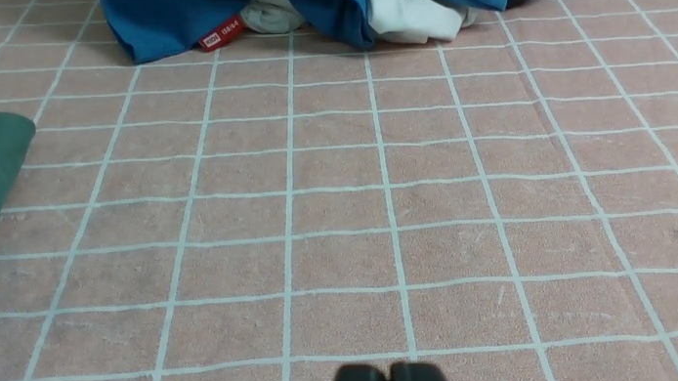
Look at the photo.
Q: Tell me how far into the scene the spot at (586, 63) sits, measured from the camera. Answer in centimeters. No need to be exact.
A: Estimated at 55 cm.
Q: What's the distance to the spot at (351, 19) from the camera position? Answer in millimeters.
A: Roughly 567 mm from the viewpoint.
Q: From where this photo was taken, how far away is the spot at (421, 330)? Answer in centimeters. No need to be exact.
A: Depth: 35 cm.
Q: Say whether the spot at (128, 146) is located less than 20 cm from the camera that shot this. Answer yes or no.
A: no
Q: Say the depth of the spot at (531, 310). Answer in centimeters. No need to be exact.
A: Roughly 36 cm.
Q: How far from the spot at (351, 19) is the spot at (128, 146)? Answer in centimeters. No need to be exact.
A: Close to 17 cm.
